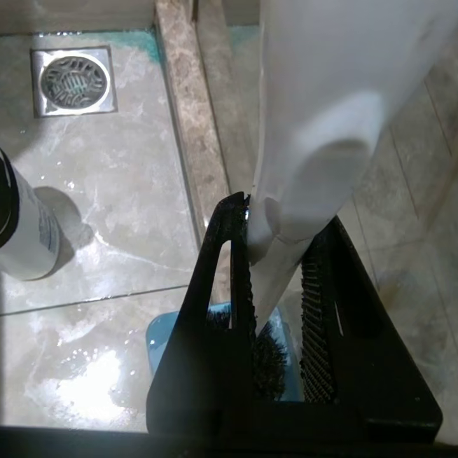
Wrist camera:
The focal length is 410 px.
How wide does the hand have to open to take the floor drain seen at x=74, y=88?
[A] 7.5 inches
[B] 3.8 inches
B
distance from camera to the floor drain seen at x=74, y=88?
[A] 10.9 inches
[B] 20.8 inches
B
